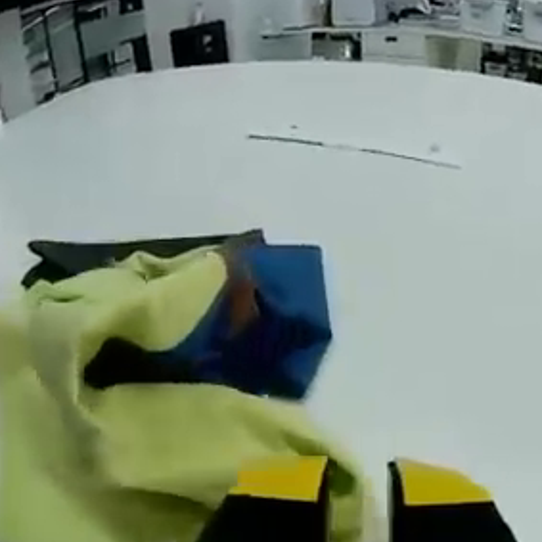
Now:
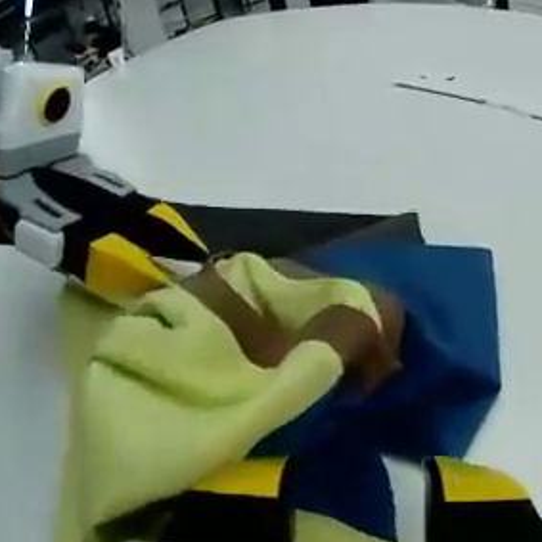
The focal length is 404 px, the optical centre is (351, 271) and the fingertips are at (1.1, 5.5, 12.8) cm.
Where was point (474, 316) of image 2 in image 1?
[307, 292]
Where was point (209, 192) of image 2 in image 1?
[85, 233]
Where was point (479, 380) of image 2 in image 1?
[314, 329]
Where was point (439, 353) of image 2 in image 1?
[280, 314]
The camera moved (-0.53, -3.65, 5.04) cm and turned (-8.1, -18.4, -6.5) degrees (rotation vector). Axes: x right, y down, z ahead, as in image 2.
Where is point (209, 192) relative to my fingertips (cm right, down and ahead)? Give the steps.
Match in image 1: (85, 233)
Lens distortion: too large to triangulate
Depth by eye: about 32.2 cm
Right of the camera: about -12.0 cm
Down from the camera: about -6.7 cm
Offset = (right, down, depth) - fingertips = (-12.0, -6.7, 32.2) - (1.1, 5.5, 12.8) = (-13.1, -12.2, 19.4) cm
Between the fingers? no
